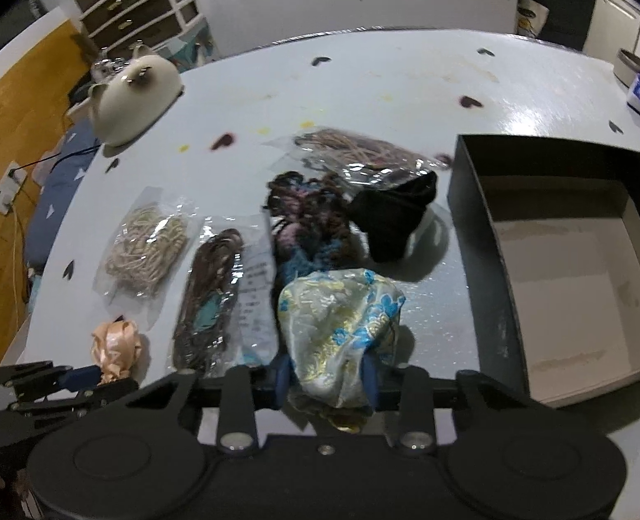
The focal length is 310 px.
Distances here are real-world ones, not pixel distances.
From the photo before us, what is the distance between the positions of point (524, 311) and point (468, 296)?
0.149ft

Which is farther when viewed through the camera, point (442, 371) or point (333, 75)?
point (333, 75)

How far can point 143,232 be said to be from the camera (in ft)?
0.841

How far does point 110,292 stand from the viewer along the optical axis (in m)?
0.271

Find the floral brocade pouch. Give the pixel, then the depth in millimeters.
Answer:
(339, 320), 125 millimeters

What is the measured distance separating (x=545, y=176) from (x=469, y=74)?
214 mm

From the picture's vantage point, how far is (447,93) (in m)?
0.303

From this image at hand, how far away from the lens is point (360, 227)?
19.6cm

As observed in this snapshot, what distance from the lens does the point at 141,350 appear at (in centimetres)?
23.3

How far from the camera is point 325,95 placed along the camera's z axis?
1.106 ft

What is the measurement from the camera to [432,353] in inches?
7.36

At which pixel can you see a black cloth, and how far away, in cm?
(396, 218), 18.9 cm

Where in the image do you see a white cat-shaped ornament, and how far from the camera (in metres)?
(133, 98), 0.359 metres

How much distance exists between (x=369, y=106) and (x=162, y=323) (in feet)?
1.007

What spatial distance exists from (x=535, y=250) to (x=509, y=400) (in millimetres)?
183

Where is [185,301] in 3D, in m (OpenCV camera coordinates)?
(-0.110, 0.033, 0.232)

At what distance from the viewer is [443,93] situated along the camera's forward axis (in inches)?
11.95

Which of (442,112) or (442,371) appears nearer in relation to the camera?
(442,371)

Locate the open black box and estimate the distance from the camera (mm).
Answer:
[475,222], 172 mm

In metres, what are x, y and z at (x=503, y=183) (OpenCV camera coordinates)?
(0.147, -0.064, 0.209)
